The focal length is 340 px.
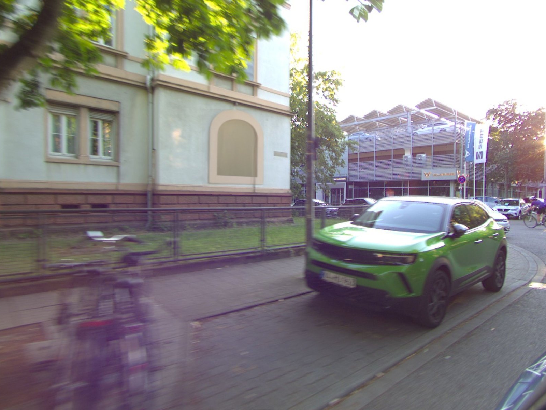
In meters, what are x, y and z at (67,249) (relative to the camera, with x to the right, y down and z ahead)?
(-4.44, 0.92, 7.22)

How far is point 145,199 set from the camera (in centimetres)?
1132

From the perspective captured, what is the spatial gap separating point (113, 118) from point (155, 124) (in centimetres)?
132

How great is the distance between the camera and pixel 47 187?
31.0ft

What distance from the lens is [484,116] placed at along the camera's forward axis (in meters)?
29.7

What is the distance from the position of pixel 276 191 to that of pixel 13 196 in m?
9.07

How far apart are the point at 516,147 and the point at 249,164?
24448 millimetres

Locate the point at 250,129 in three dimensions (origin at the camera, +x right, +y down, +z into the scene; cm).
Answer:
(-92, -296, 1376)

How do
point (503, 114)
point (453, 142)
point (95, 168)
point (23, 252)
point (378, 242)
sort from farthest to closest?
point (453, 142) → point (503, 114) → point (95, 168) → point (23, 252) → point (378, 242)

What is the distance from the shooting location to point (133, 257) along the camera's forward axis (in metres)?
6.04

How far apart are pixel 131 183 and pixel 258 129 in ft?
17.9

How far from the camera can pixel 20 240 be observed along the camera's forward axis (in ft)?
27.7

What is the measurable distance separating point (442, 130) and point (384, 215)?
30909mm

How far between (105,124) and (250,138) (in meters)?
5.42

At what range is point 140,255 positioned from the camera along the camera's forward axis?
6.37 metres

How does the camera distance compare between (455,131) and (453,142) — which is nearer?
(455,131)

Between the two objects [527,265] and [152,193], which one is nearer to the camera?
[527,265]

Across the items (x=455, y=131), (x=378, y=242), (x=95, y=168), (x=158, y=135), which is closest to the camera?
(x=378, y=242)

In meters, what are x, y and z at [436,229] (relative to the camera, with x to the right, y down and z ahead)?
(2.19, 0.31, 4.59)

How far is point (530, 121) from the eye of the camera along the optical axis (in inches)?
1057

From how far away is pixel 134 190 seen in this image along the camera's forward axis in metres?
11.0

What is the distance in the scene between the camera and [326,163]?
959 inches

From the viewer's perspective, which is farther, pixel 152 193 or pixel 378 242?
pixel 152 193
